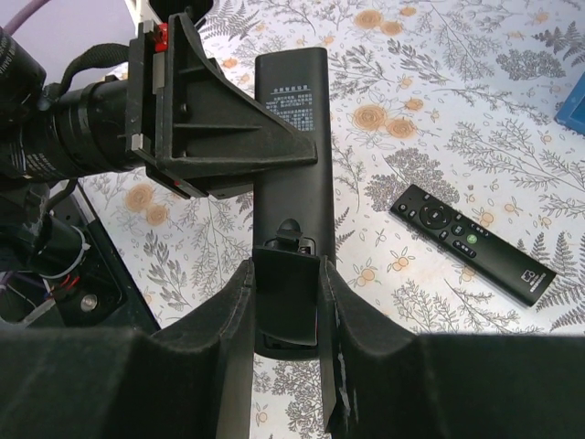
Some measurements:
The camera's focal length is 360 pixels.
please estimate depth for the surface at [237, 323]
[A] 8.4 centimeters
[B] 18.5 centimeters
[A]
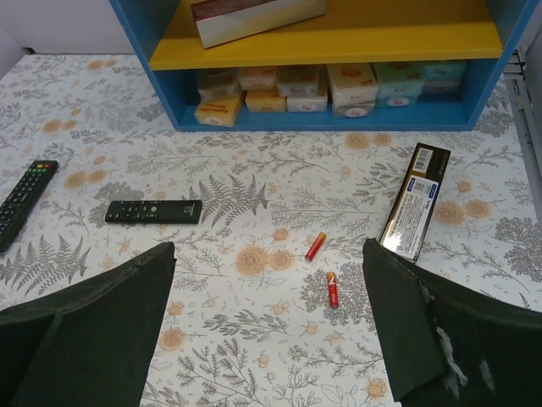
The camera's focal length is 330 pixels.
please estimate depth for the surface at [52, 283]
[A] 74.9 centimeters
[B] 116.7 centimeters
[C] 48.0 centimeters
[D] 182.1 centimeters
[C]
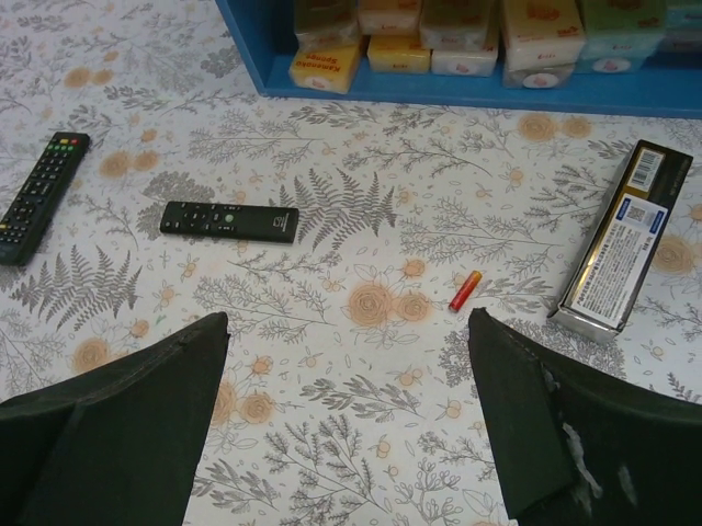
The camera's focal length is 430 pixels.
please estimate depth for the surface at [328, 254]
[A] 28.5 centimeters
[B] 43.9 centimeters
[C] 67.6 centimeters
[B]
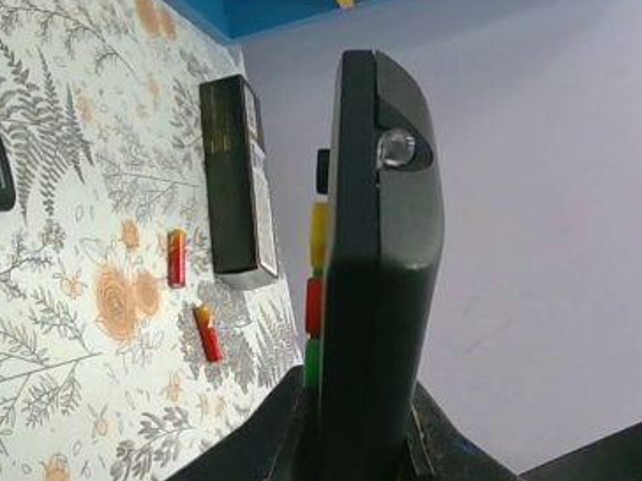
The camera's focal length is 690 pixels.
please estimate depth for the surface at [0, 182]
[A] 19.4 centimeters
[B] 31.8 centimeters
[B]
